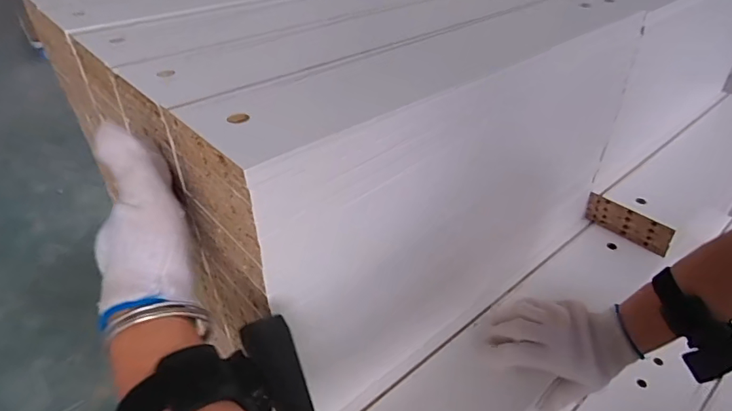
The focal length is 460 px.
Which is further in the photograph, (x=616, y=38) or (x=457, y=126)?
(x=616, y=38)

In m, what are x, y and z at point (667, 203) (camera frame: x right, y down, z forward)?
(0.674, -0.005, 1.022)

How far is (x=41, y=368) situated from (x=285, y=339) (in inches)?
64.78

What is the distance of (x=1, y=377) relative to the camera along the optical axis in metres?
1.493

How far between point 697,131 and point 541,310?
2.333 feet

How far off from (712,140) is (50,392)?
192.9 centimetres

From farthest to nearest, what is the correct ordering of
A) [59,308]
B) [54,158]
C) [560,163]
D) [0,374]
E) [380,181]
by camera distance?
[54,158] → [59,308] → [0,374] → [560,163] → [380,181]

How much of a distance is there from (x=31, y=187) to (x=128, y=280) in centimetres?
222.2

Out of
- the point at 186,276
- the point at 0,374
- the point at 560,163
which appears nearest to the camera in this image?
the point at 186,276

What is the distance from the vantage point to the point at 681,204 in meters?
1.012

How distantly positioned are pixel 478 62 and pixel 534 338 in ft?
0.993

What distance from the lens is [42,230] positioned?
6.696 ft

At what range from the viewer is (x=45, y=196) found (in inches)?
81.18

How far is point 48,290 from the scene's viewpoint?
176.6 cm

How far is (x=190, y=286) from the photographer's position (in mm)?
283

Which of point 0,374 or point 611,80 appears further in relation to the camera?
point 0,374

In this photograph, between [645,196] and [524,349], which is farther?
[645,196]

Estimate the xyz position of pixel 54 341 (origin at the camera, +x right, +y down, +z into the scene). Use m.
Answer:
(-1.085, 0.474, 1.594)

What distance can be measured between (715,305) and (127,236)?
50.1 centimetres

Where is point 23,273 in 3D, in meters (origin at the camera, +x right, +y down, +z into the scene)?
(-1.459, 0.288, 1.947)

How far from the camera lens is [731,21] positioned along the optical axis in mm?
811

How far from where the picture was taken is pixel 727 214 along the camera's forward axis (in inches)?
39.37

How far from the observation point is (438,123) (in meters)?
0.350
